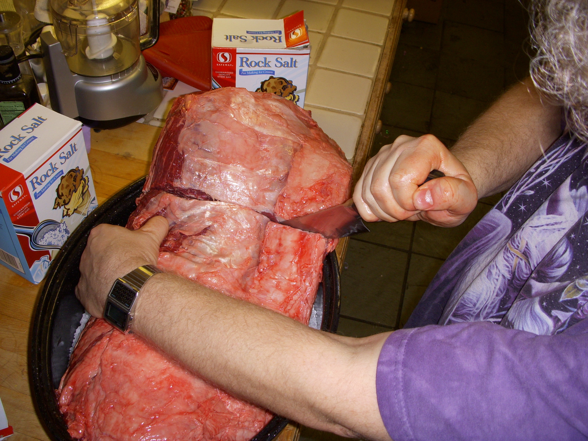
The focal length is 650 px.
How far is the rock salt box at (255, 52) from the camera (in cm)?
100.8
